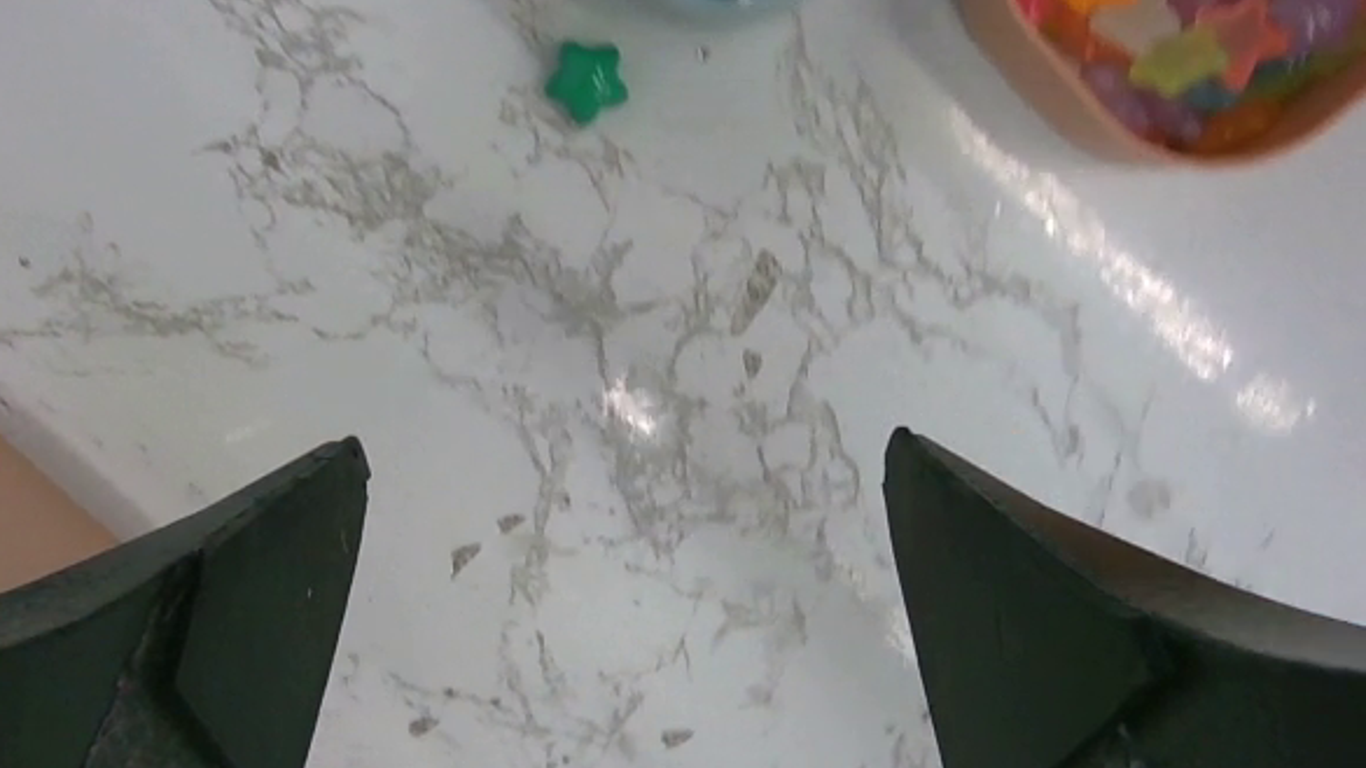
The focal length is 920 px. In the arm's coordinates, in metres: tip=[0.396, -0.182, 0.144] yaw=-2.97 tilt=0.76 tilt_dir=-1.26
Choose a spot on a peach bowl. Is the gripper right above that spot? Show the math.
Peach bowl: pixel (1042, 73)
Going straight down, the gripper lands at: (683, 351)
Gap right in the picture ≈ 0.092 m
Gap up in the picture ≈ 0.075 m
Picture right, in the arm's axes = (cos(yaw), sin(yaw)) = (cos(-2.97), sin(-2.97)) = (-0.985, -0.171)
Picture up, in the arm's axes = (-sin(yaw), cos(yaw)) = (0.171, -0.985)
Move = gap right × picture right + gap up × picture up = 0.092 × (-0.985, -0.171) + 0.075 × (0.171, -0.985) = (-0.078, -0.090) m
Goal = tip + move = (0.396, -0.182) + (-0.078, -0.090) = (0.318, -0.272) m
Distance to move = √((-0.078)² + (-0.090)²) = 0.119 m
Lined up (within 0.02 m)? 0.119 ≥ 0.02, so no
